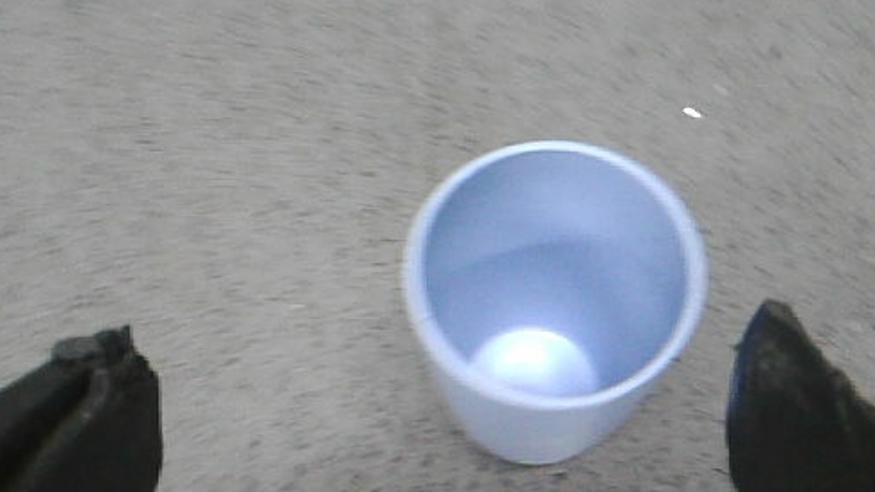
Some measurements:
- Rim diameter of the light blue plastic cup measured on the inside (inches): 2.8
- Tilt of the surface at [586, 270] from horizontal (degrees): 83
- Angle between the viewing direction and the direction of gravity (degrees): 28
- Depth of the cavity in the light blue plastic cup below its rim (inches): 3.9
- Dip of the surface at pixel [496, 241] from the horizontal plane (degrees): 83
